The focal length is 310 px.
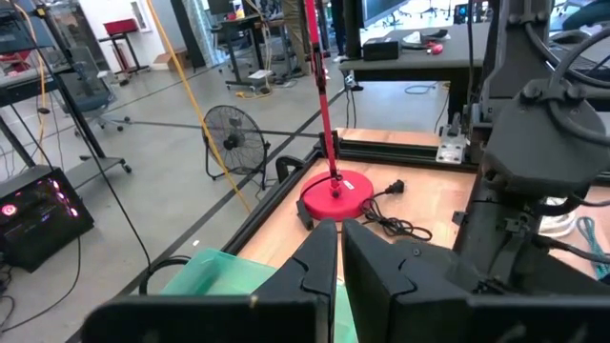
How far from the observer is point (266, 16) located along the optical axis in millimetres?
4893

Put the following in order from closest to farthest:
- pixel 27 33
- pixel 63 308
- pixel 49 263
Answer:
1. pixel 63 308
2. pixel 49 263
3. pixel 27 33

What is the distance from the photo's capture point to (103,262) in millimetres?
1890

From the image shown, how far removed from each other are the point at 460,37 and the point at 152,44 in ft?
22.751

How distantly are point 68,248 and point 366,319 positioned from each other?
2.614 meters

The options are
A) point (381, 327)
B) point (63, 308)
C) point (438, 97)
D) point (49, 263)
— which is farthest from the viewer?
point (438, 97)

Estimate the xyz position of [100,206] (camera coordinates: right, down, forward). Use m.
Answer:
(-1.682, 0.256, 2.484)

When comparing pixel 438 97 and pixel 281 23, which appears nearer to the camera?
pixel 438 97

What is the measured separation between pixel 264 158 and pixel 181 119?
7.554ft

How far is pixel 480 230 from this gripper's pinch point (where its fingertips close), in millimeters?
187

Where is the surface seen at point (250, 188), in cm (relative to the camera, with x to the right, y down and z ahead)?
(-44.3, 10.4, 239.1)

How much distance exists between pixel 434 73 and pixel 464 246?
763mm

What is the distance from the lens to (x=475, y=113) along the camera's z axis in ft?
0.933

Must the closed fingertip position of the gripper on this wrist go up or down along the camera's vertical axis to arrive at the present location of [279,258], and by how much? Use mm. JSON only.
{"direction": "down", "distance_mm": 122}

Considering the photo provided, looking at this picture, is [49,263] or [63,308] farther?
[49,263]

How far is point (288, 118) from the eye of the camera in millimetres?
3539

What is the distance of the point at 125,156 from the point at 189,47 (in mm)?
3403

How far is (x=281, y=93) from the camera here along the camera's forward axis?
14.513 feet

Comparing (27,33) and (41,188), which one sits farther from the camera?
(27,33)

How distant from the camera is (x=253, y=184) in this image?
2441 mm

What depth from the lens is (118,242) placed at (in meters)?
2.047

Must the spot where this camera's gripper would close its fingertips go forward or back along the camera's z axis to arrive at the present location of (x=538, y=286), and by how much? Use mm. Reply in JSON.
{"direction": "forward", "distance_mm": 110}

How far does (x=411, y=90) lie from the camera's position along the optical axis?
361.4 centimetres

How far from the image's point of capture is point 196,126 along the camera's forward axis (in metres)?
3.757

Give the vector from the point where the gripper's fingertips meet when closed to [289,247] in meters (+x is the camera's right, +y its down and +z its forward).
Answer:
(-0.042, 0.107, 0.427)

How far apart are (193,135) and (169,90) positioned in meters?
2.504

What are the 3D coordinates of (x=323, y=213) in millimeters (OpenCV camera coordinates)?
(30, 72, 571)
